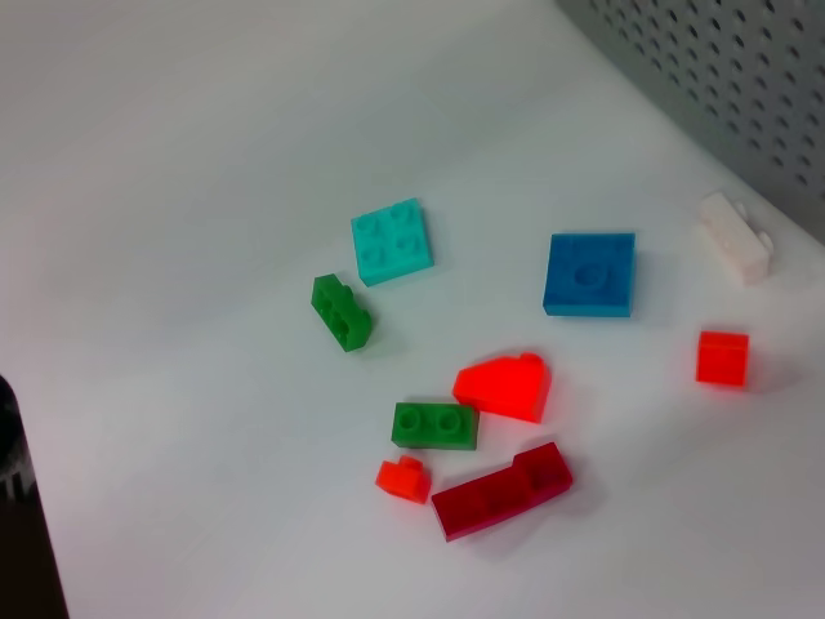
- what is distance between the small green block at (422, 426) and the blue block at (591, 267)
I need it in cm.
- About 8.9cm apart.
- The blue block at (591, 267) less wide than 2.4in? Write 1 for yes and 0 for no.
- 1
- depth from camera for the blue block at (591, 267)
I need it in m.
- 0.300m.
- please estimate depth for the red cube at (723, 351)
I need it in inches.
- 10.6in, roughly.
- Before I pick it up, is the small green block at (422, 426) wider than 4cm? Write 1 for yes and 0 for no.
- 0
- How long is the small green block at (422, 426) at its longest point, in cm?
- It's 3.2cm long.
